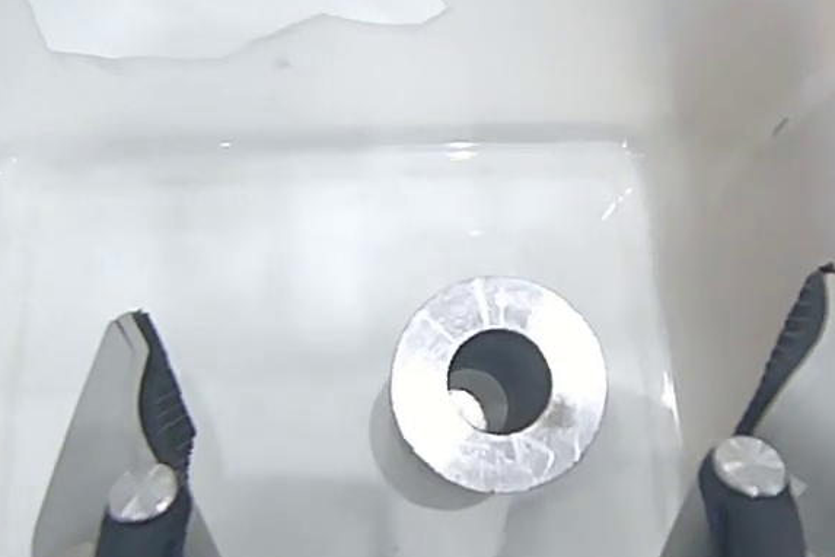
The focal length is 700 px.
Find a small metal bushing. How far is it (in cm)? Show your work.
Pixel: (500, 372)
Edge pixels: (389, 384), (605, 384)
Size in pixels = 605 - 389 = 216 px
True size ≈ 3.8 cm
Distance = focal length * true size / size in pixels = 700 * 3.8 / 216 = 12.3 cm
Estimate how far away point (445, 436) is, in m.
0.12
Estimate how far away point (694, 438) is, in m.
0.17
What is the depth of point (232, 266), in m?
0.17
